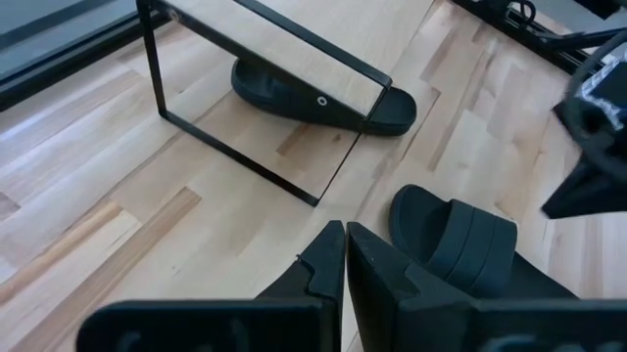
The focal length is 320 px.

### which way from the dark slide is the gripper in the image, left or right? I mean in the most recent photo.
left

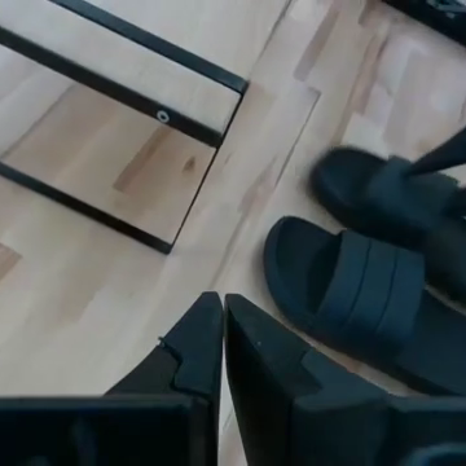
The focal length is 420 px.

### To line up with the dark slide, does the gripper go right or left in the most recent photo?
right

